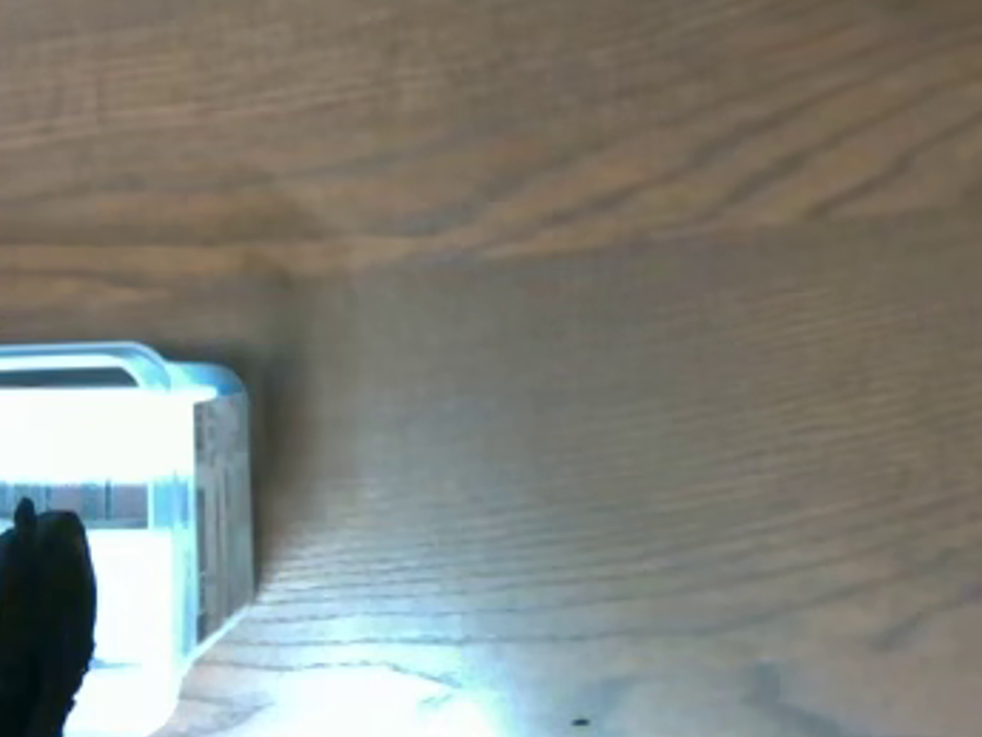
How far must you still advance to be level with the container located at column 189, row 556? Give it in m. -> 0.181 m.
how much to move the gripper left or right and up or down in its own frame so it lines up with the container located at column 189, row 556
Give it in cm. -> 12.8 cm to the left and 16.3 cm down.
